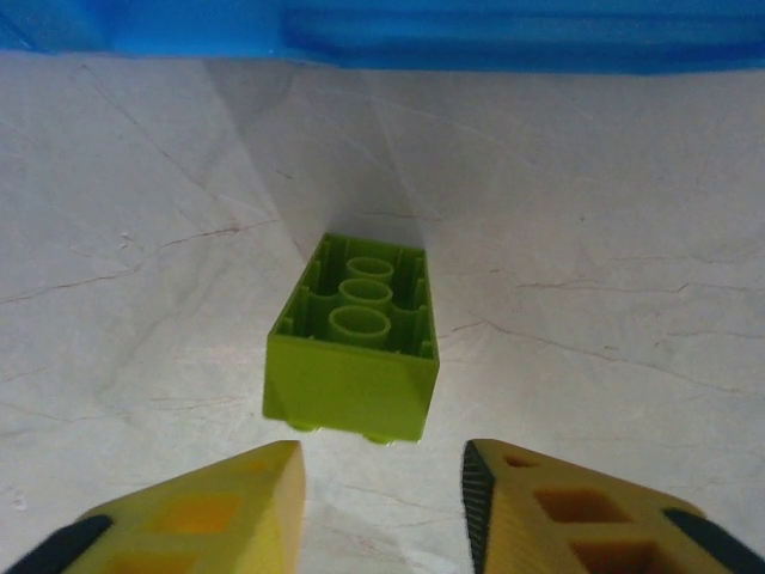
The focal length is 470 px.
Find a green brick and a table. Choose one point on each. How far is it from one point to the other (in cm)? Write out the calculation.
Green brick: pixel (355, 347), depth: about 9.1 cm
Table: pixel (598, 239), depth: about 13.8 cm
Difference across the image: about 7.4 cm
Depth difference = 13.8 - 9.1 = 4.7 cm
Straight-line distance = sqrt(difference across the image^2 + depth difference^2) = sqrt(7.4^2 + 4.7^2) = 8.8 cm
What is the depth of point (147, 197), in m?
0.140
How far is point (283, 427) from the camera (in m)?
0.171
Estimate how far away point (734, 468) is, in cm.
16.8
